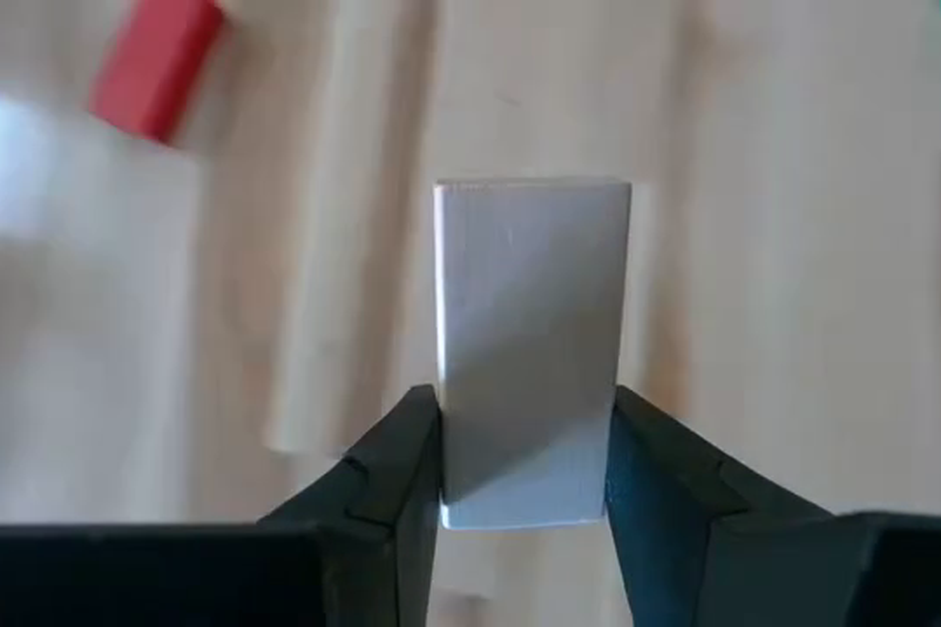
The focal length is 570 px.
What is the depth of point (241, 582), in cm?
3.5
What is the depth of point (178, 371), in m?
0.22
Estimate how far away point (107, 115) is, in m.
0.22
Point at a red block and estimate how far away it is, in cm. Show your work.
Pixel: (169, 35)
Edges: (116, 42), (197, 78)
Apparent span = sqrt((197 - 116)^2 + (78 - 42)^2) = 89 px
Actual span ≈ 3.4 cm
Depth = focal length * actual span / apparent span = 570 * 3.4 / 89 = 21.8 cm
